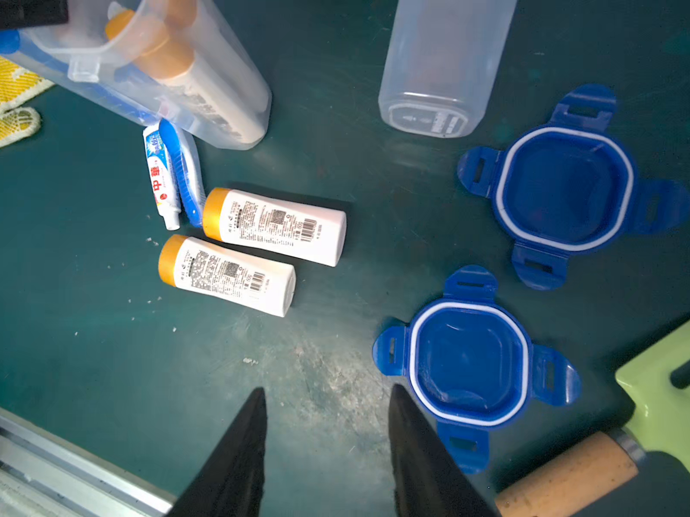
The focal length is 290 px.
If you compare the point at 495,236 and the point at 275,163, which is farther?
the point at 275,163

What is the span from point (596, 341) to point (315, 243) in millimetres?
199

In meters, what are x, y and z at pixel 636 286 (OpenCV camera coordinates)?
(0.191, 0.016, 0.210)

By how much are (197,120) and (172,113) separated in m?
0.017

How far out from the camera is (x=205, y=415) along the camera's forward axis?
0.251 meters

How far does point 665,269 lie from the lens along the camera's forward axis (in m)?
0.208

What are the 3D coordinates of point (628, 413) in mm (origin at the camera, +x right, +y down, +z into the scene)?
(181, 92, 209)

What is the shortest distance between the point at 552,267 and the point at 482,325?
2.35 inches

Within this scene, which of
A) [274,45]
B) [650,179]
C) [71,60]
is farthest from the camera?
[274,45]

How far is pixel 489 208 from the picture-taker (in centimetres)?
22.4

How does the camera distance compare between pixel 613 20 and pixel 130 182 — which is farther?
pixel 130 182

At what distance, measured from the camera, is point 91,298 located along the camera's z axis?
273 mm

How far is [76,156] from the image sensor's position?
0.282m

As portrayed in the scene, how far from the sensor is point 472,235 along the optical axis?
0.738 feet

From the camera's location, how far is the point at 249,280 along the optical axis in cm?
22.1

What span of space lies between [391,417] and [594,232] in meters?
0.200

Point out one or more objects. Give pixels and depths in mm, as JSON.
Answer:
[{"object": "blue lid", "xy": [469, 363], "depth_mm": 220}, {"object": "slim toothpaste tube", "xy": [160, 179], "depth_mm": 243}]

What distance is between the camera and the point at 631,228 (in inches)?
8.25
